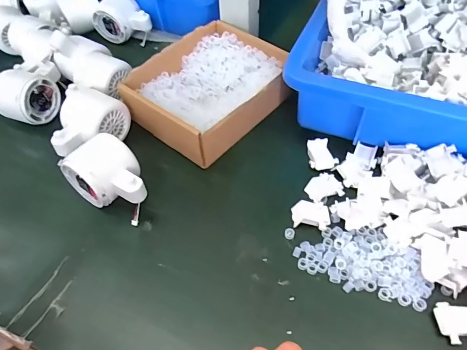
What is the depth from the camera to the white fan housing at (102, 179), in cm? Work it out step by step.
Edges: (67, 154), (137, 225)
True span across the line of sight ≈ 9.6 cm
Span in pixels = sqrt((137 - 67)^2 + (225 - 154)^2) = 100 px
Focal length ≈ 360 px
Depth = focal length * true span / span in pixels = 360 * 9.6 / 100 = 34.6 cm
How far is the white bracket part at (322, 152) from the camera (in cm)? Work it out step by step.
Edges: (323, 138), (323, 170)
True span across the line of sight ≈ 3.4 cm
Span in pixels = 170 - 138 = 32 px
Depth = focal length * true span / span in pixels = 360 * 3.4 / 32 = 38.2 cm
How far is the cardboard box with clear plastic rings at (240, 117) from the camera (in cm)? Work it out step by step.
Edges: (156, 138), (266, 42)
True span across the line of sight ≈ 17.4 cm
Span in pixels = sqrt((266 - 156)^2 + (138 - 42)^2) = 146 px
Depth = focal length * true span / span in pixels = 360 * 17.4 / 146 = 42.9 cm
